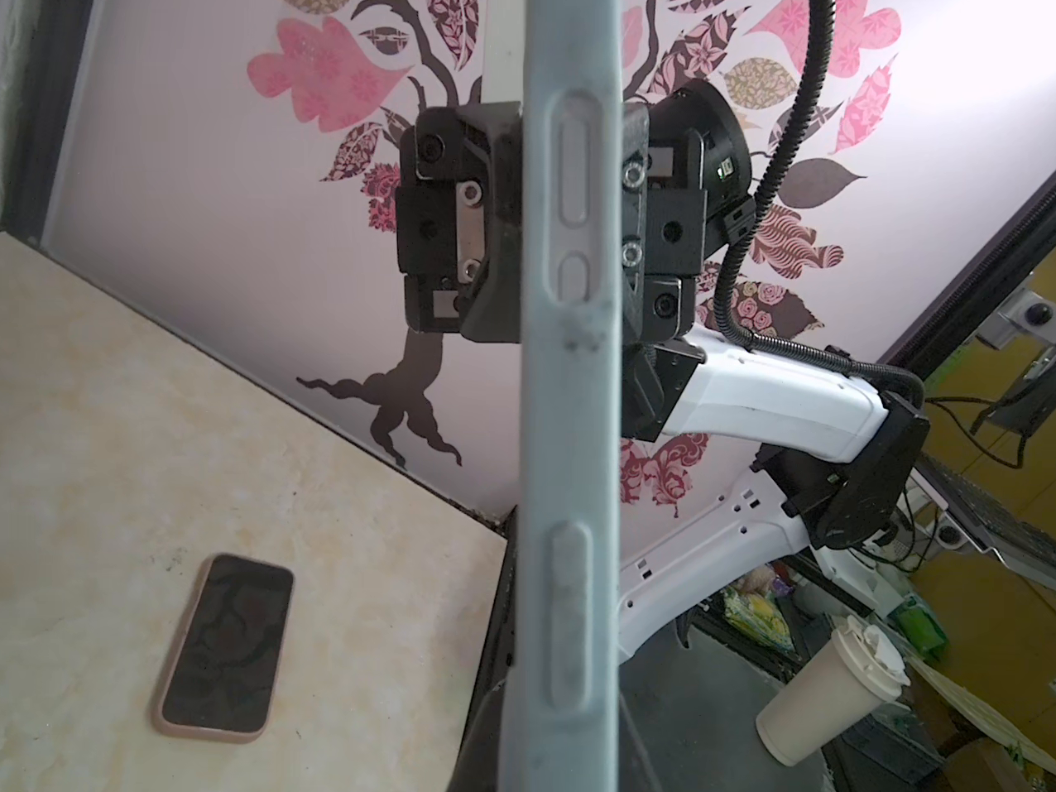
### What's the end-to-end length of the pinkish case at (226, 647)? I need it in inches. Format: JSON
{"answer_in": 5.7}

### Which lies at the greater depth: the pale grey phone case at (569, 444) or the pinkish case at (226, 647)? Format: JSON
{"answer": "pinkish case"}

### I need the actual distance from the pale grey phone case at (569, 444) to the pinkish case at (226, 647), not the on-screen one. I need it in inches. Format: JSON
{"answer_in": 19.3}

